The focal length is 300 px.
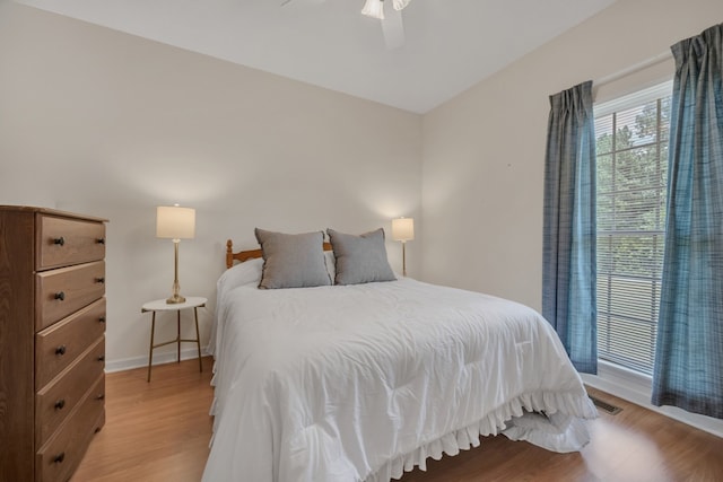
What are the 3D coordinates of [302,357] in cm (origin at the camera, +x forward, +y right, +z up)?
(96, -19, -38)

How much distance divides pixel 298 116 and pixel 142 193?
158cm

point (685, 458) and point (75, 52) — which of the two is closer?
point (685, 458)

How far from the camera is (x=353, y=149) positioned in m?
3.36

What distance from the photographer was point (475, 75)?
2.90 meters

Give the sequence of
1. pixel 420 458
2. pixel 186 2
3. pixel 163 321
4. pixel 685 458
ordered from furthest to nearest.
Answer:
pixel 163 321, pixel 186 2, pixel 685 458, pixel 420 458

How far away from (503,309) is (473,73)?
2449 mm

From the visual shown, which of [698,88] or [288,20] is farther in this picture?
[288,20]

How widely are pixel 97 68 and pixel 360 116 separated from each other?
2318mm

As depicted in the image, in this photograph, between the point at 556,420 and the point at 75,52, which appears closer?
the point at 556,420

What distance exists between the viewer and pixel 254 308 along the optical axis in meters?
1.54

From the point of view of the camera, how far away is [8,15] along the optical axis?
204 centimetres

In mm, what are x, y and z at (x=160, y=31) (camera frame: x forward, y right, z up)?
(2318, -1574, 1649)

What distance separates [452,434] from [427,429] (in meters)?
0.18

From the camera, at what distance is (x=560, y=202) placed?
2230mm

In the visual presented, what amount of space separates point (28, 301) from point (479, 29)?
3.01 m

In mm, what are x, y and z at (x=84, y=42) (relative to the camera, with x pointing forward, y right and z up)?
(2230, -2094, 1501)

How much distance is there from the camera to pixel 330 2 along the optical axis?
200 centimetres

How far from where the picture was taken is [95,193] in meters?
2.26

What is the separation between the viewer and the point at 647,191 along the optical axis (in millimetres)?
1947

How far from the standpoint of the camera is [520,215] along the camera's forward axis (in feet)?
8.70

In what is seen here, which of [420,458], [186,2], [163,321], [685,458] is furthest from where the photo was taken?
[163,321]

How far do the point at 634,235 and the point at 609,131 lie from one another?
77 cm
